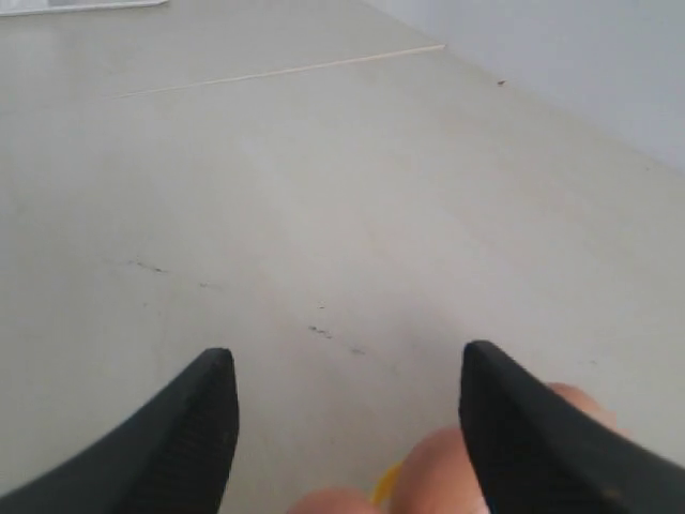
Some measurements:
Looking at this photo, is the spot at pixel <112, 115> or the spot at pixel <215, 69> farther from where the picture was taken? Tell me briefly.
The spot at pixel <215, 69>, by depth.
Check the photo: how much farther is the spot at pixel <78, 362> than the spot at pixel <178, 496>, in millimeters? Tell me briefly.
The spot at pixel <78, 362> is farther by 195 mm.
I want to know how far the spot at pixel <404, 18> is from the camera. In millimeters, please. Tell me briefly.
About 723 mm from the camera.
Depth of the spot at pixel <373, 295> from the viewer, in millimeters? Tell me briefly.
Around 324 mm.
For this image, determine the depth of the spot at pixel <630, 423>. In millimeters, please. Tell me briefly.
I'd estimate 265 mm.
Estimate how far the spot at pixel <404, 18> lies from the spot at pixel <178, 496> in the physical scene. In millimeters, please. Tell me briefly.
It comes to 732 mm.
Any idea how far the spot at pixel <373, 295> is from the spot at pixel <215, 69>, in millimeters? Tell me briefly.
~375 mm
